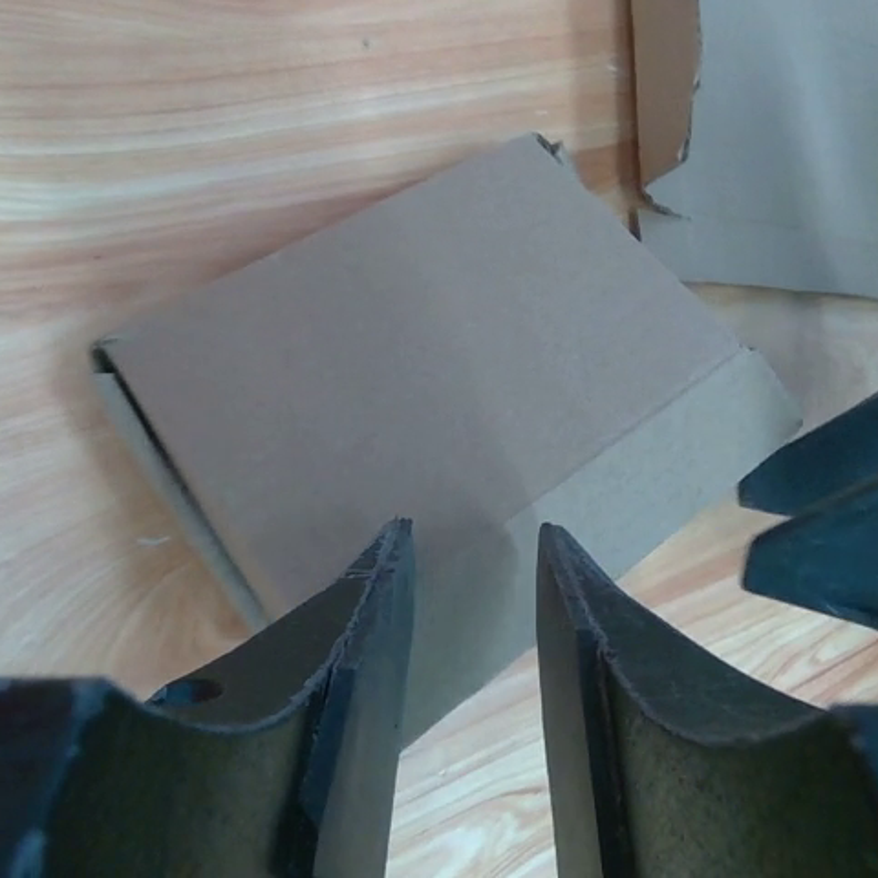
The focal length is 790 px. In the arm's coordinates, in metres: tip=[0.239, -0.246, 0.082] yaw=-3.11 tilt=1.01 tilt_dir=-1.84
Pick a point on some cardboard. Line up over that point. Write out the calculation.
Cardboard: pixel (458, 370)
Spot straight below the gripper: (450, 535)
Offset right in the picture ≈ 0.008 m
Offset up in the picture ≈ 0.036 m
Picture right, in the arm's axes = (cos(yaw), sin(yaw)) = (cos(-3.11), sin(-3.11)) = (-1.000, -0.032)
Picture up, in the arm's axes = (-sin(yaw), cos(yaw)) = (0.032, -1.000)
Move = offset right × picture right + offset up × picture up = 0.008 × (-1.000, -0.032) + 0.036 × (0.032, -1.000) = (-0.007, -0.036) m
New position = tip + move = (0.239, -0.246) + (-0.007, -0.036) = (0.232, -0.282) m
Length of the move = √((-0.007)² + (-0.036)²) = 0.037 m
Lined up before moving (within 0.02 m)? 0.037 ≥ 0.02, so no
